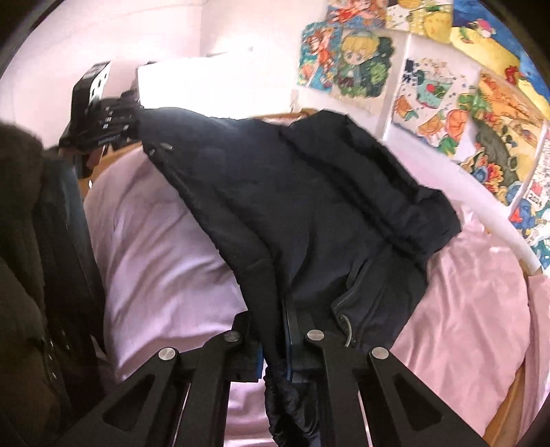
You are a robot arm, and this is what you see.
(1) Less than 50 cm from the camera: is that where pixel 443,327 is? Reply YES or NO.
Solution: YES
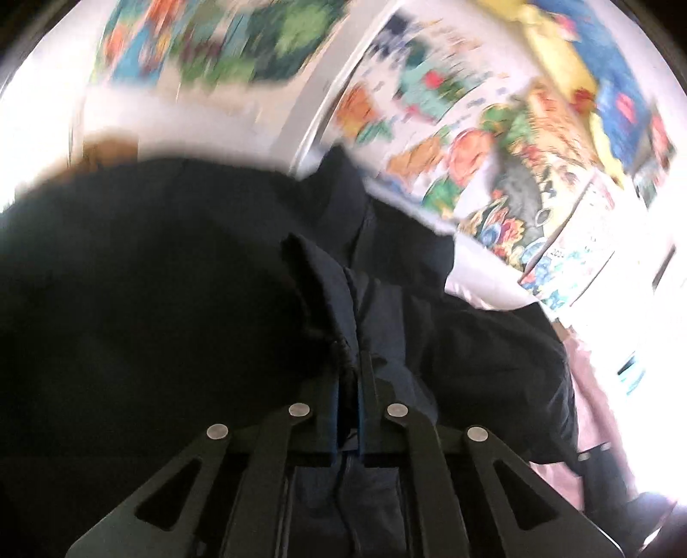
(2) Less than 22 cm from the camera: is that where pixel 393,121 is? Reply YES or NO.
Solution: NO
